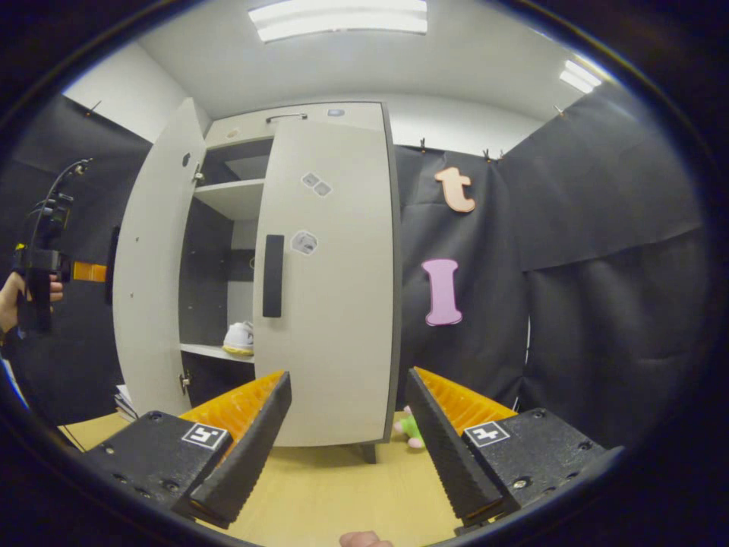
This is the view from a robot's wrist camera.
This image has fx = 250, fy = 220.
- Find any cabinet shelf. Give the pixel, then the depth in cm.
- (211, 351), 42.3 cm
